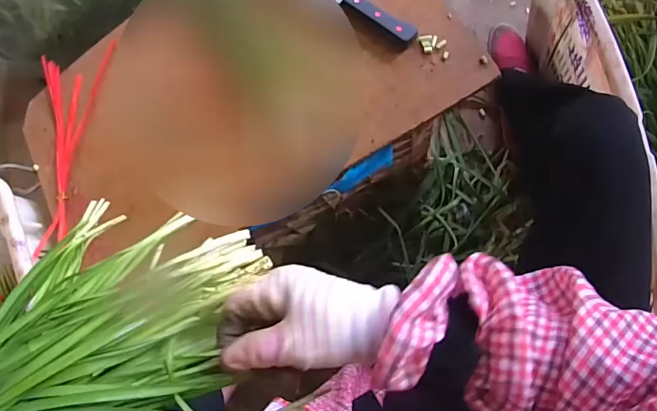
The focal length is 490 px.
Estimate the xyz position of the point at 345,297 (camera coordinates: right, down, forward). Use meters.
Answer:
(0.012, 0.059, 0.315)

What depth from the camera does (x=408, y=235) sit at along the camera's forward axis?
0.804 metres

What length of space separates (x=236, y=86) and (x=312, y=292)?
0.372m

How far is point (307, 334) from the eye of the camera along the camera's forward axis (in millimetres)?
307

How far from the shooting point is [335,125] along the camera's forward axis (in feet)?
1.903

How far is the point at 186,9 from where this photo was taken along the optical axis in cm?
65.1

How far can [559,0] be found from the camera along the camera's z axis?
58.6 cm

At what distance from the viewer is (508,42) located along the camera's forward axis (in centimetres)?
80.9

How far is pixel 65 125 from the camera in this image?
0.654 meters

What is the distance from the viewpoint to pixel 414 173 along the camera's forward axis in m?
0.830

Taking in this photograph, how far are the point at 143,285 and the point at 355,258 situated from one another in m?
0.496

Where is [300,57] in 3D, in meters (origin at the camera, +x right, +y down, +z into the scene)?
(-0.027, -0.187, 0.601)

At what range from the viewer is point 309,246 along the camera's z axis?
2.859ft

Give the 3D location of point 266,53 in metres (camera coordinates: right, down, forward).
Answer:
(-0.071, -0.197, 0.610)
